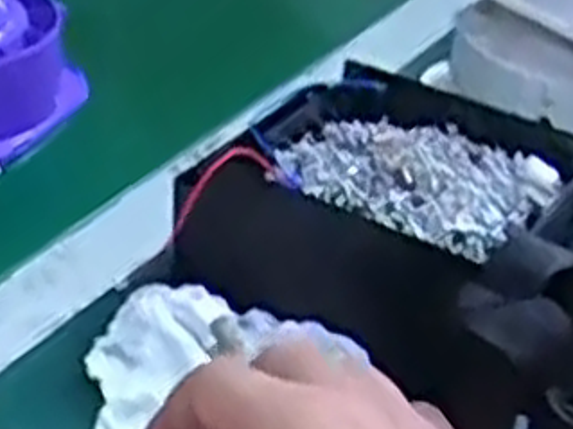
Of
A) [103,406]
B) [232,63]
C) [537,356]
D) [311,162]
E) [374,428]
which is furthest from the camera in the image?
[232,63]

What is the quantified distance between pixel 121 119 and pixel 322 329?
82.8 cm

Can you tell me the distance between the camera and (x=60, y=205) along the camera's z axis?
1.29 meters

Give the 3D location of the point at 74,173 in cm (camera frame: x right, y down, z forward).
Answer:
(-22.6, -4.4, 128.7)

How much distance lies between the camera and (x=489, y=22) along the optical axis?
66.4 cm

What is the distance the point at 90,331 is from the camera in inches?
18.41

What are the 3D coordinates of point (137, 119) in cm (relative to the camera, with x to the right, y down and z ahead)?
(-15.5, -9.8, 125.6)

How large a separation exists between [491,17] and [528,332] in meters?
0.31

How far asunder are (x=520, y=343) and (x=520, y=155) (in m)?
0.16

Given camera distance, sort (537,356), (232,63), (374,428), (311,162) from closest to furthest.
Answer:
(374,428)
(537,356)
(311,162)
(232,63)

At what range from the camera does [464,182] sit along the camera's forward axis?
1.639ft

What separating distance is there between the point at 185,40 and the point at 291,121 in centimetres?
68.6

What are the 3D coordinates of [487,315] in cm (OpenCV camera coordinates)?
(6.5, 3.3, 39.7)

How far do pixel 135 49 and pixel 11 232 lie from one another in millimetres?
245

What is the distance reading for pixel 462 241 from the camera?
1.528 feet

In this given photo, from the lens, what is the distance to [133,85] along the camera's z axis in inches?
49.11

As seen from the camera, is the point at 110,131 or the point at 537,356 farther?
the point at 110,131

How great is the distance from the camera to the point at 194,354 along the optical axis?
0.45m

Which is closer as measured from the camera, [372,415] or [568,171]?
[372,415]

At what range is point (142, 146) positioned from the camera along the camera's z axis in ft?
4.15

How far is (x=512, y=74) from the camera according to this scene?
647 millimetres

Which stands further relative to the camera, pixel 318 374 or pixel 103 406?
pixel 103 406

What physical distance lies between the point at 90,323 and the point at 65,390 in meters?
0.03
